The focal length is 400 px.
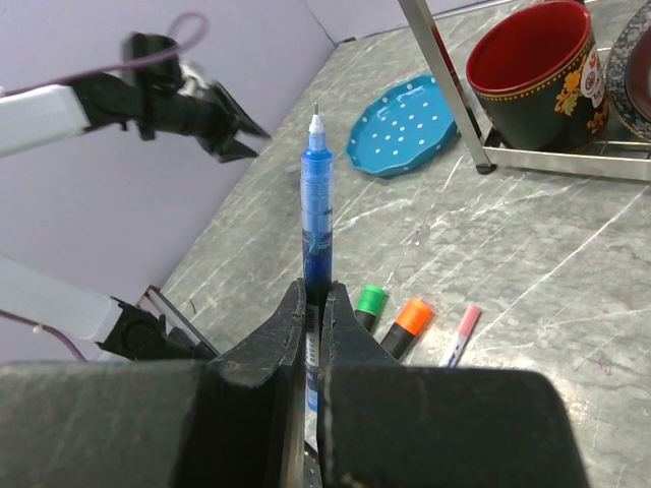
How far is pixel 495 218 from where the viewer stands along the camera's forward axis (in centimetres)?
43.5

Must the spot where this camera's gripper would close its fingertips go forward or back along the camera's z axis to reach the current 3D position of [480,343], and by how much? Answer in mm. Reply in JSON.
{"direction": "forward", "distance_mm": 223}

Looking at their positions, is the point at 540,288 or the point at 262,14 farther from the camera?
the point at 262,14

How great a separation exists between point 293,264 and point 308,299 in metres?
0.482

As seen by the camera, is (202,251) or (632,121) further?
(202,251)

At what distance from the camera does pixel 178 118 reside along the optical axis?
55.0 cm

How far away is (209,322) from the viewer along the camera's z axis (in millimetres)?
649

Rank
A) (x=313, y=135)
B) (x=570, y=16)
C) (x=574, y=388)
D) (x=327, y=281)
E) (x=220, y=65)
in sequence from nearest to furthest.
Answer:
(x=313, y=135) < (x=327, y=281) < (x=574, y=388) < (x=570, y=16) < (x=220, y=65)

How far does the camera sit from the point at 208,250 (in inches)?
30.87

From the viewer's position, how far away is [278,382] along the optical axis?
0.193ft

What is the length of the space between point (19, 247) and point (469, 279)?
0.729 metres

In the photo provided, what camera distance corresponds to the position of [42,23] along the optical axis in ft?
2.089

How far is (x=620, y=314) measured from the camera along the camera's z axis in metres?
0.317

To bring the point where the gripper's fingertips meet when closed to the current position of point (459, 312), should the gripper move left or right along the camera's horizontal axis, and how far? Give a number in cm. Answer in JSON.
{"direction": "right", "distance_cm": 13.2}

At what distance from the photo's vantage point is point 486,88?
0.390 meters

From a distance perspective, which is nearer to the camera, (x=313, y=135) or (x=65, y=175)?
(x=313, y=135)

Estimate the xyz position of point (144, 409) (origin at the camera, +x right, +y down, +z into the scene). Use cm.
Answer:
(-1.5, 1.4, 3.2)

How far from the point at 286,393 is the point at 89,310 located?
0.525 metres

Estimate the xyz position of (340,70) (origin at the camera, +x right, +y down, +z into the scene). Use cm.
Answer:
(1.5, -37.8, 87.7)

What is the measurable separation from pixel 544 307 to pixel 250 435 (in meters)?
0.365

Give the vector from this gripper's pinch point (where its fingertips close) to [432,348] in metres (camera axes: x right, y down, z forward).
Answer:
(0.104, 0.087, 0.248)

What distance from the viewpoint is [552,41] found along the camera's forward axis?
37.9 centimetres

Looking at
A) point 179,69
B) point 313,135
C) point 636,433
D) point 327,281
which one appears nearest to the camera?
point 313,135

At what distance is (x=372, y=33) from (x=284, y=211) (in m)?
0.506

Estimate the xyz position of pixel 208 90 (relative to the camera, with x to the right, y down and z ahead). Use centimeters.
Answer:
(-19.4, -23.3, 61.4)

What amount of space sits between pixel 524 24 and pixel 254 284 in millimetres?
485

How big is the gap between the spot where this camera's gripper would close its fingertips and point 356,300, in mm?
346
